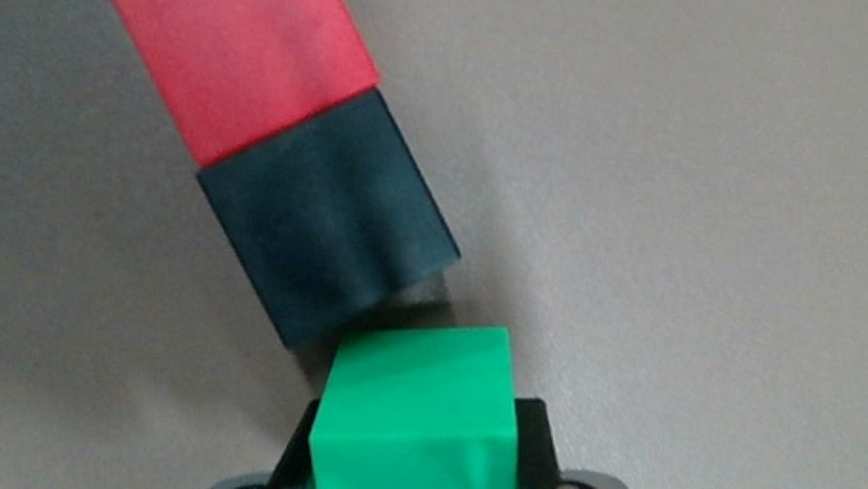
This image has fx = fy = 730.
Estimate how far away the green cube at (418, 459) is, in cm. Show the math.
Physical size ≈ 3.5 cm
Opposite edges: (312, 463), (518, 457)
Size in the image = √((518 − 312)² + (463 − 457)²) = 206 px
Distance = focal length × physical size ÷ size in the image = 730 × 3.5 ÷ 206 = 12.4 cm
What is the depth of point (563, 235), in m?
0.175
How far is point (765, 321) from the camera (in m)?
0.186
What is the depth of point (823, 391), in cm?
19.0
